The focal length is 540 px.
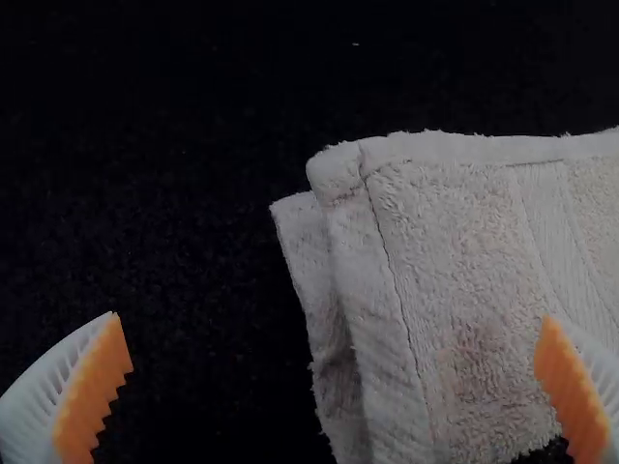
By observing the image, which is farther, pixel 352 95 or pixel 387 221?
pixel 352 95

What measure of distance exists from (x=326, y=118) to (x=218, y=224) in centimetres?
5.5

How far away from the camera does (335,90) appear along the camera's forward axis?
0.625ft

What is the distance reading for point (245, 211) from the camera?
16.5 cm

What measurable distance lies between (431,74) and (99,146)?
13.0 centimetres

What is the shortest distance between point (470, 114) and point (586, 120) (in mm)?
59

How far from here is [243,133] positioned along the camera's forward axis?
0.583 feet

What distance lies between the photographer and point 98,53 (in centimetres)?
18.8

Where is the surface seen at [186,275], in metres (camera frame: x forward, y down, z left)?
(0.154, 0.010, 0.045)

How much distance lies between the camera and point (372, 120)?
0.186 metres

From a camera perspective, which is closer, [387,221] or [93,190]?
[387,221]

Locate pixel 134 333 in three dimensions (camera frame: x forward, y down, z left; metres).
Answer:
(0.144, 0.027, 0.059)

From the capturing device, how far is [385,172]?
0.131 meters

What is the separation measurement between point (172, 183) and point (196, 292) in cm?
3.9

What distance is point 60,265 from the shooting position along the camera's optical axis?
0.149m

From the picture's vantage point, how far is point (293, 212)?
14.1cm

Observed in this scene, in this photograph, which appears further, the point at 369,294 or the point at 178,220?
the point at 178,220

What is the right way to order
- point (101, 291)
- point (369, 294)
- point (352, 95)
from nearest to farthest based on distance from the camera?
point (369, 294)
point (101, 291)
point (352, 95)

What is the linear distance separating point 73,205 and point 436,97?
139mm

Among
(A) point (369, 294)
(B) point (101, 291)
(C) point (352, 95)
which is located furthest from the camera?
(C) point (352, 95)

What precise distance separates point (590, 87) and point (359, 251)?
163 millimetres

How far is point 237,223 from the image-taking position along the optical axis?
0.535 feet

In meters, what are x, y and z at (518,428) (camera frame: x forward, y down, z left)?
(0.123, 0.048, -0.047)
